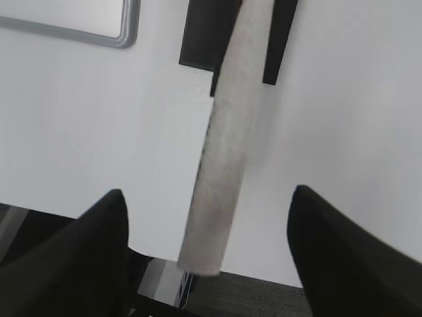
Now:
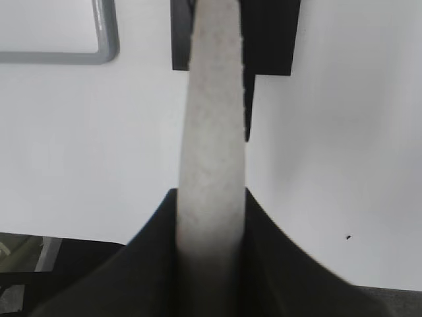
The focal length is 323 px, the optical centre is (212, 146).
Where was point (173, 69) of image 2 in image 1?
[179, 63]
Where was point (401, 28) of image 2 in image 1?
[364, 61]
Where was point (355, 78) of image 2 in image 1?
[325, 96]
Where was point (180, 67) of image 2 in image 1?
[185, 62]
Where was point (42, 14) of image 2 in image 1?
out of view
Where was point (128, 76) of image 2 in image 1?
[138, 64]
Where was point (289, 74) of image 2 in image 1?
[274, 84]
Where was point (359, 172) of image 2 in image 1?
[320, 177]
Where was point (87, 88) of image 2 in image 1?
[98, 68]
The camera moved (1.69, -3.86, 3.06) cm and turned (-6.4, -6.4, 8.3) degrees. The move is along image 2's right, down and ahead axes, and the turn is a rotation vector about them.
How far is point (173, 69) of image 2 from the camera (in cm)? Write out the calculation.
Same point in image 1: (179, 63)
Lens distortion: small
With the camera's turn undone = (179, 63) rotated by (6.4, 6.4, -8.3) degrees = (200, 27)
Disparity in y = 27 − 69 = -42 px
Pixels from centre = 27 − 146 = -119 px
Depth = (focal length × move down − pixels from centre × move ahead) / disparity = (323 × (-3.86) − (-119) × 3.06) / (-42) = (-1246.78 − (-364.14)) / (-42) = -882.64 / (-42) = 21.0 cm
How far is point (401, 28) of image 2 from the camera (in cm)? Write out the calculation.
Same point in image 1: (364, 61)
Lens distortion: small
With the camera's turn undone = (364, 61) rotated by (6.4, 6.4, -8.3) degrees = (400, -12)
Disparity in y = -12 − 28 = -40 px
Pixels from centre = -12 − 146 = -158 px
Depth = (focal length × move down − pixels from centre × move ahead) / disparity = (323 × (-3.86) − (-158) × 3.06) / (-40) = (-1246.78 − (-483.48)) / (-40) = -763.3 / (-40) = 19.1 cm
